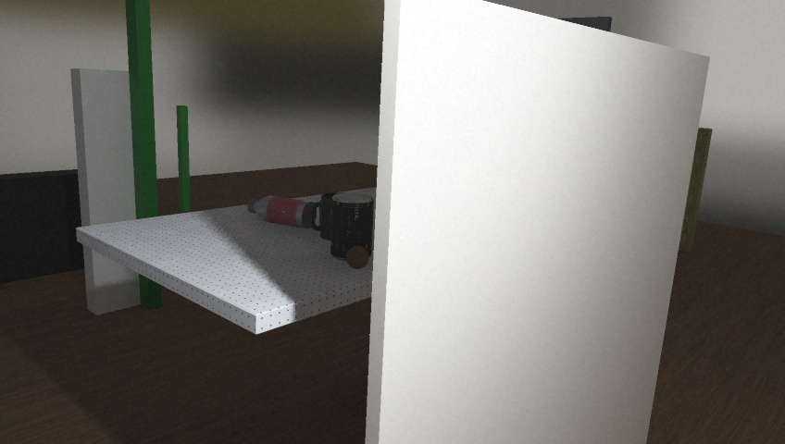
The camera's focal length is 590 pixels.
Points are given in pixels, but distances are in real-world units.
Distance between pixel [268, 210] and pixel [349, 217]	30.4 centimetres
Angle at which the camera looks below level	13 deg
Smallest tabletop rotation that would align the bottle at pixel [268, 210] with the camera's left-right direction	25 deg
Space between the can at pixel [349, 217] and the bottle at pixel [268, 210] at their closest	16.2 centimetres
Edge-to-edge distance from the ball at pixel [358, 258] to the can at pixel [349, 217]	1.8 centimetres
